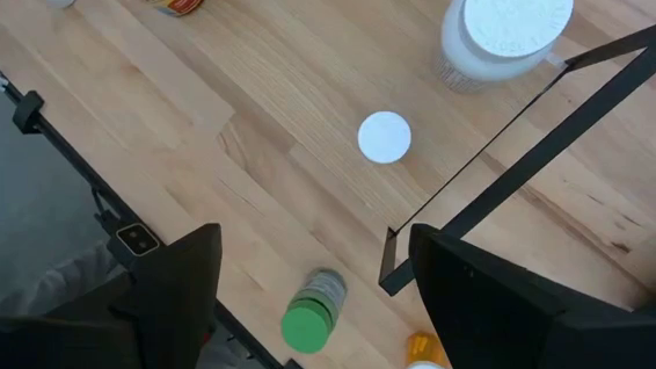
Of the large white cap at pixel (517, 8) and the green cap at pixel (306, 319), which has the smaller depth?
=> large white cap
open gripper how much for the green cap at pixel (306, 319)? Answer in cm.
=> 4.4
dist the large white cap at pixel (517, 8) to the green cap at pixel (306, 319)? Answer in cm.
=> 28.0
